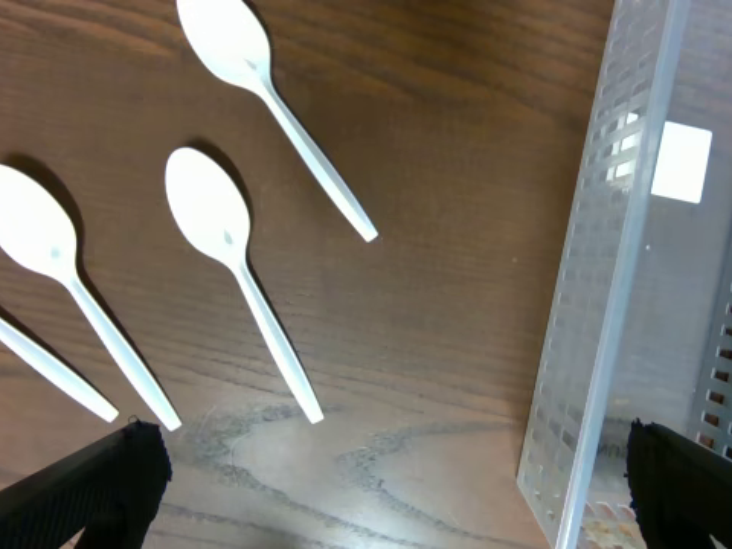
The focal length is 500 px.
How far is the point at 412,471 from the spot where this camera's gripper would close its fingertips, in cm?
21.7

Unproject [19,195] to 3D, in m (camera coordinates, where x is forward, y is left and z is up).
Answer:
(0.268, 0.183, 0.041)

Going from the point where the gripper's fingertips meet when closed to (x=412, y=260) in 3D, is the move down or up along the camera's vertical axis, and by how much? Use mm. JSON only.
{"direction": "up", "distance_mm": 42}

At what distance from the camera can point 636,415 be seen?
0.297 m

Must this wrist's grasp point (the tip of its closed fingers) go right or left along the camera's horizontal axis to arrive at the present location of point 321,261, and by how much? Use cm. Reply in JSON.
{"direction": "left", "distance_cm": 2.9}

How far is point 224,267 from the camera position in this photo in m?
0.283

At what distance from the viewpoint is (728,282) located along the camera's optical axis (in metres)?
0.291

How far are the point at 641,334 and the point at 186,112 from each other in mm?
297

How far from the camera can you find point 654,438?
83 millimetres

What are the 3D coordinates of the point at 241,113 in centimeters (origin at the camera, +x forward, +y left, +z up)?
(27.9, 6.9, 9.0)

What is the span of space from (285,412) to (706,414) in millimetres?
254

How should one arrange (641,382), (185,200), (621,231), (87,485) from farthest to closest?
(641,382) > (185,200) > (621,231) > (87,485)

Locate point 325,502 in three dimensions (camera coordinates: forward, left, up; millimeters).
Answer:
(293, 23, -134)

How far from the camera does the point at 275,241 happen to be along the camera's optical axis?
0.283 metres

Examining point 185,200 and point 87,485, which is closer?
point 87,485

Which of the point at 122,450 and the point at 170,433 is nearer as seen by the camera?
the point at 122,450

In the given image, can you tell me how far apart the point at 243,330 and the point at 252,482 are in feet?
0.293

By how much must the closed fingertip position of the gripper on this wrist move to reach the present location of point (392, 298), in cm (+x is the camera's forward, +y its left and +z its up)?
(19.3, -1.2, 2.0)

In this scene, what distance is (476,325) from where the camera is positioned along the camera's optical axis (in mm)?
292

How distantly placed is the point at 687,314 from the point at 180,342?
304mm

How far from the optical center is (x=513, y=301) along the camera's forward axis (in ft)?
0.959

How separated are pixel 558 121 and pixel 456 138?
0.207ft

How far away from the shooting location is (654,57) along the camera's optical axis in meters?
0.208

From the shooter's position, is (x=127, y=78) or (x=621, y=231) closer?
(x=621, y=231)

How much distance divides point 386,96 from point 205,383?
19.3cm

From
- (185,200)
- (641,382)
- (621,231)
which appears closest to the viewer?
(621,231)

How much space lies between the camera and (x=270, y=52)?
27.7 cm
